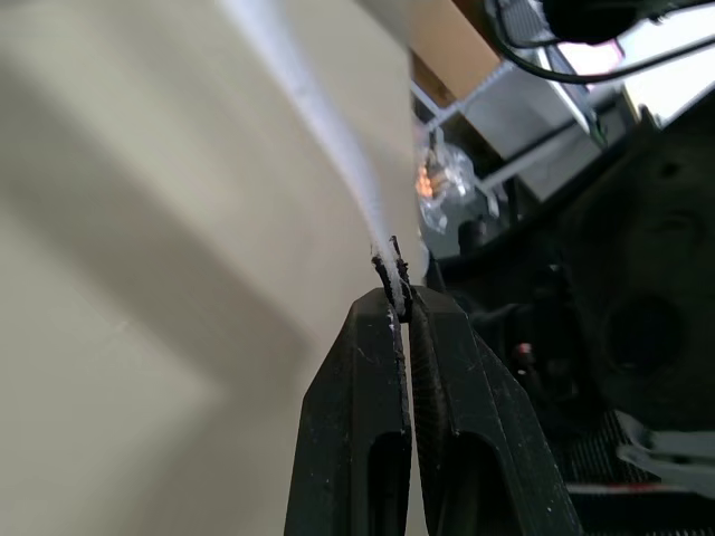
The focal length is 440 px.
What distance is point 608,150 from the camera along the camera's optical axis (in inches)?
17.49

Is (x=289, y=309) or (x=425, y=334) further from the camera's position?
(x=289, y=309)

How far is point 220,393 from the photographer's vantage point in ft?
0.31

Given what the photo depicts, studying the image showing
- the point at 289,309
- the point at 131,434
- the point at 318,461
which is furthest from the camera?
the point at 289,309

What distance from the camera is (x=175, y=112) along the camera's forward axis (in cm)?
12.0

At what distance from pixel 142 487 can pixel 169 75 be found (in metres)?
0.11

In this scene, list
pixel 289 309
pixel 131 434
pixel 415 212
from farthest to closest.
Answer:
1. pixel 415 212
2. pixel 289 309
3. pixel 131 434

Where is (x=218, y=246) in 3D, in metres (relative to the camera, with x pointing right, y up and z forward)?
(-0.036, 0.006, 0.113)

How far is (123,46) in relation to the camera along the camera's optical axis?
0.12 meters

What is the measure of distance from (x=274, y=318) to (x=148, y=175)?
1.85 inches

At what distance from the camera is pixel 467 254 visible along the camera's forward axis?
0.57 metres

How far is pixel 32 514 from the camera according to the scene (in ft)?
0.22

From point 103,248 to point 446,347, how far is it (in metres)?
0.07

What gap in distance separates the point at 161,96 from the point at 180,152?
0.70 inches

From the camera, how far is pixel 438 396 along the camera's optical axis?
66 millimetres

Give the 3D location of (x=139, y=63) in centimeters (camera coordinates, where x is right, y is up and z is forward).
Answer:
(-6.0, 5.6, 11.8)

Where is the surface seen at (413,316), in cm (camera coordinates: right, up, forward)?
(1.1, -1.0, 9.0)

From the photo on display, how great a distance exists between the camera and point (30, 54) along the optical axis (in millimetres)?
97

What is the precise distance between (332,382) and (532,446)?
1.20 inches

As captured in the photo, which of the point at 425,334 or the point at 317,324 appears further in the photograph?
the point at 317,324

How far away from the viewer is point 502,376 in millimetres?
70

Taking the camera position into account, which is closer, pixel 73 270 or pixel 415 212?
pixel 73 270
